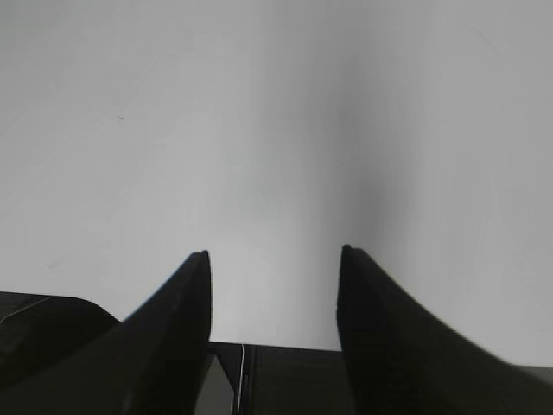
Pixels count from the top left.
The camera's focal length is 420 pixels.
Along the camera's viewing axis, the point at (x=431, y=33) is 0.351 m out.
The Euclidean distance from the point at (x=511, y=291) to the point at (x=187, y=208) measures 0.261 m.
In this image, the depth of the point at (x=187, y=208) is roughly 0.338 m.
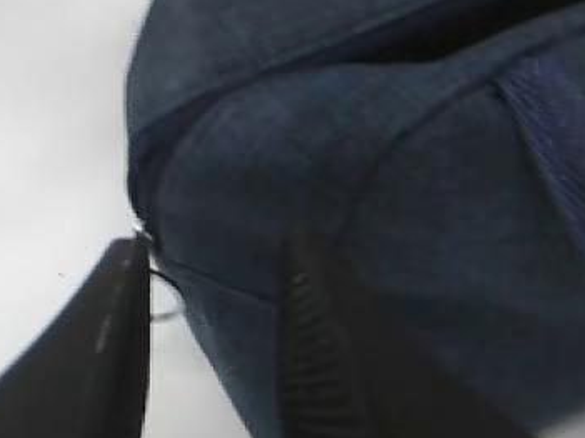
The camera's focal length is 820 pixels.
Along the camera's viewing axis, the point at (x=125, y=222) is 0.373 m out.
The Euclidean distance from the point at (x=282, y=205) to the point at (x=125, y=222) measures 0.185 m.
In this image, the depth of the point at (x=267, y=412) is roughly 0.273 m.
